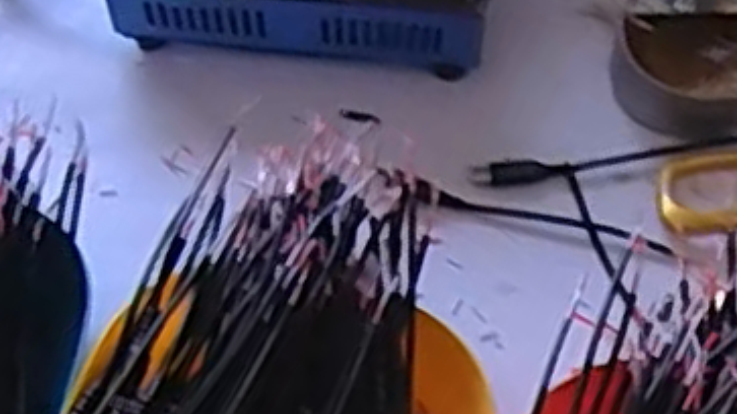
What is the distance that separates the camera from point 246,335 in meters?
0.384

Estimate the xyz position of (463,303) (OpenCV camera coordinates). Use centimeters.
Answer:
(3.5, 3.5, 44.4)

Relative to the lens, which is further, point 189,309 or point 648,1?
point 648,1

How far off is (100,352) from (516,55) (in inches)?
8.62

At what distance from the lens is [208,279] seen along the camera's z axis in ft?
1.355

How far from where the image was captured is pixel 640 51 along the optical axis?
19.33 inches

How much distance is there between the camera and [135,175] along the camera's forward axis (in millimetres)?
481

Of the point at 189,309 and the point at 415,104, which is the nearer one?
the point at 189,309

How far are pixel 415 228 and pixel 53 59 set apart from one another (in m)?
0.187

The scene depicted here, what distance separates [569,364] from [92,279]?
16.5cm

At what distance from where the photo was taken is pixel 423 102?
0.501 metres

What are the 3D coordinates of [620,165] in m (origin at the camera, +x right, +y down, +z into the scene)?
(0.097, -0.016, 0.468)

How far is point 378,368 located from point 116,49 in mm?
201

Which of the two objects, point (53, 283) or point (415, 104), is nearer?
point (53, 283)

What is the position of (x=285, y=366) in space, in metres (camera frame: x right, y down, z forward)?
(-0.026, 0.050, 0.380)

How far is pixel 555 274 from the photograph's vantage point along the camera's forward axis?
0.452 metres

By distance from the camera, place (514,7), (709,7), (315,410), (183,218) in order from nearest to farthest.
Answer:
1. (315,410)
2. (183,218)
3. (709,7)
4. (514,7)

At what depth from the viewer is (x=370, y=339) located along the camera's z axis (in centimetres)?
39.5

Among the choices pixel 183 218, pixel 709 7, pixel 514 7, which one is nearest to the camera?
pixel 183 218

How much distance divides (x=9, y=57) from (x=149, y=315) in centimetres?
15.6

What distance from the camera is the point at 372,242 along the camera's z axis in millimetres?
410

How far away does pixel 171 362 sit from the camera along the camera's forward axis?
0.399m
